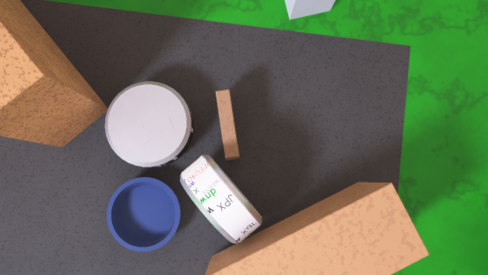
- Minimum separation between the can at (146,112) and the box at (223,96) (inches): 1.1 in
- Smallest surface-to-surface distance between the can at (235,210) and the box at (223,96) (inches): 0.4 in
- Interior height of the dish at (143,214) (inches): 0.7 in
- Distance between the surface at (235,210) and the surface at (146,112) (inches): 5.3 in
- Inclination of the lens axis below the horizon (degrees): 84°
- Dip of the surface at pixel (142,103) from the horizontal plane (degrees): 0°
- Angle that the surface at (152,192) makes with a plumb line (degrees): 90°
